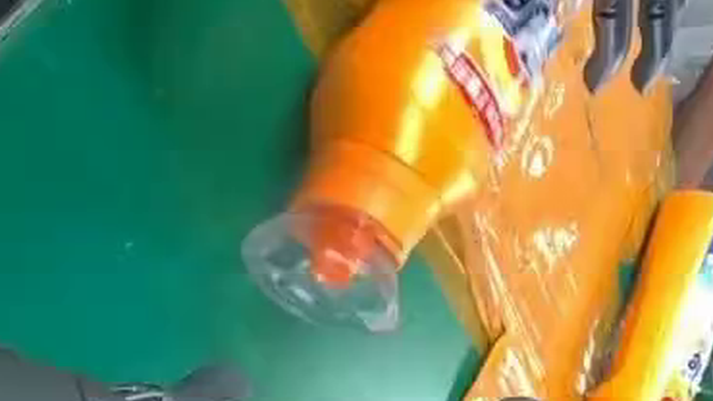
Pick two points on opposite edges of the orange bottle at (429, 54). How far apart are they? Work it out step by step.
Actual size ≈ 7.4 cm
Opposite edges: (367, 15), (523, 115)
Size in pixels = sqrt((523 - 367)^2 + (115 - 15)^2) = 185 px
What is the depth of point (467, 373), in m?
0.49
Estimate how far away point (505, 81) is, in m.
0.32
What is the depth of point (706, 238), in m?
0.65
